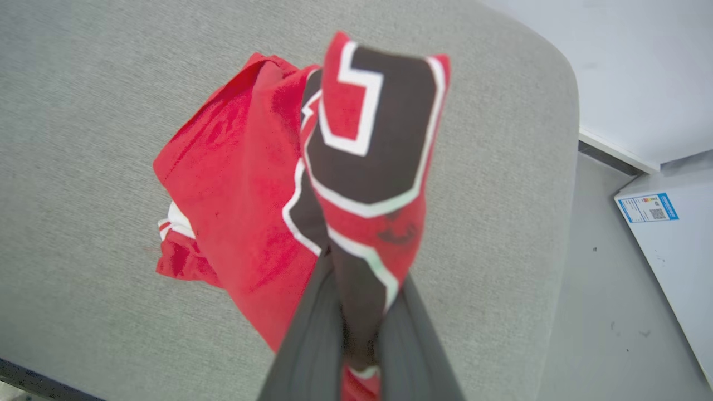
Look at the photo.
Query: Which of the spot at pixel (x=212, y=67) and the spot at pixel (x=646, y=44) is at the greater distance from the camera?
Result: The spot at pixel (x=646, y=44)
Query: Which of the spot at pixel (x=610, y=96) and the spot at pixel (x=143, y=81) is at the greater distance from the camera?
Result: The spot at pixel (x=610, y=96)
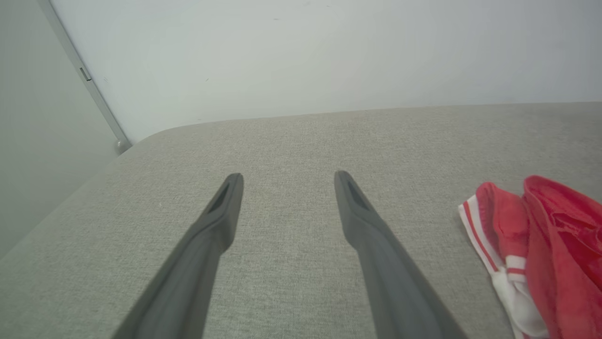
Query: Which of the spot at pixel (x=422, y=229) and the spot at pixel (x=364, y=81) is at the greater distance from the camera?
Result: The spot at pixel (x=364, y=81)
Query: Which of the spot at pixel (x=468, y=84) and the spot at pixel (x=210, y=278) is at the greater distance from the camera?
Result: The spot at pixel (x=468, y=84)
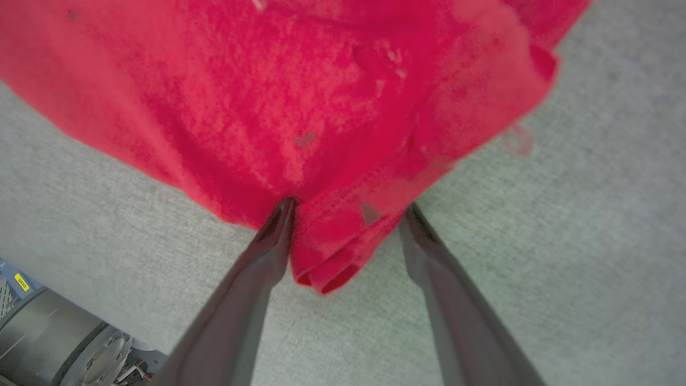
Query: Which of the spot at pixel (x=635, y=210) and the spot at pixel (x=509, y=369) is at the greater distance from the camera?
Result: The spot at pixel (x=635, y=210)
